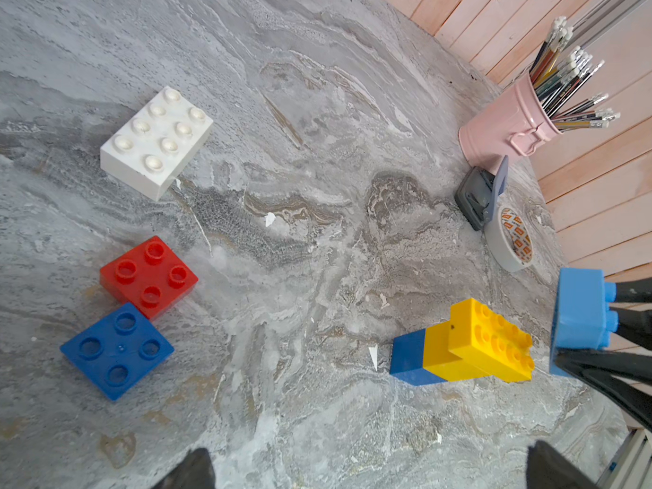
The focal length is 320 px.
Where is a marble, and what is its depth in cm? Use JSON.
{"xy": [358, 462], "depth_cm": 22.5}
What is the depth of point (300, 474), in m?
0.20
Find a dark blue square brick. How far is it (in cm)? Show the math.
Position in the image: (121, 347)
Edge pixels: (96, 323), (140, 378)
Size in the image = √((140 − 96)² + (378 − 323)²) = 70 px
Actual size ≈ 3.1 cm
Distance = focal length × actual size / size in the image = 320 × 3.1 / 70 = 14.2 cm
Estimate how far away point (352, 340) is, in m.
0.25
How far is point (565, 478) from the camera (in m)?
0.08
